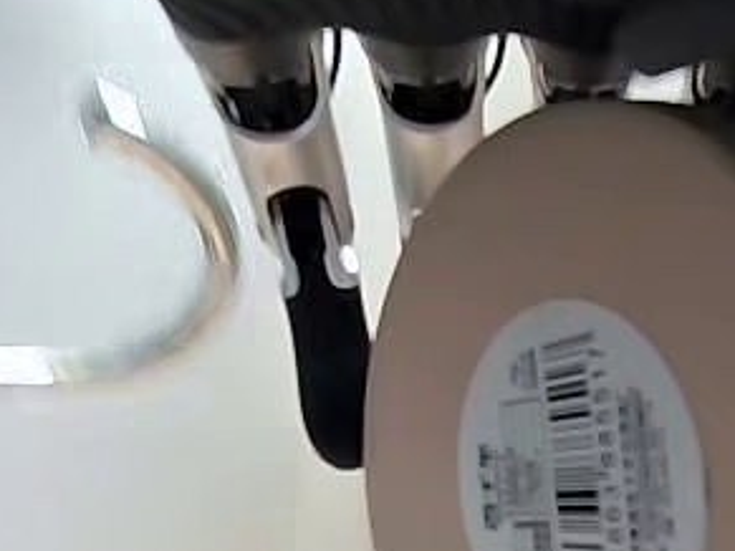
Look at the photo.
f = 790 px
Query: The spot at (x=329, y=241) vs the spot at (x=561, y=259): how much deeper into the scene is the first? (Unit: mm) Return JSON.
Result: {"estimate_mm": 47}
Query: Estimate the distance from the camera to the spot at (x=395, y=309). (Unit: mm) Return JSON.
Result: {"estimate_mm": 123}
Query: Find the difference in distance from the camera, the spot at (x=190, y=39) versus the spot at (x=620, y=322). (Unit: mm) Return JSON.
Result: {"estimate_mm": 33}
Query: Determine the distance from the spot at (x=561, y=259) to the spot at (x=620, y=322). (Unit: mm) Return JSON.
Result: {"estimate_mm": 12}
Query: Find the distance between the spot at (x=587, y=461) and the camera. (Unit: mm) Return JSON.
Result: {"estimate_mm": 90}
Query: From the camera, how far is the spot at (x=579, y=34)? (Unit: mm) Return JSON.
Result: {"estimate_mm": 96}
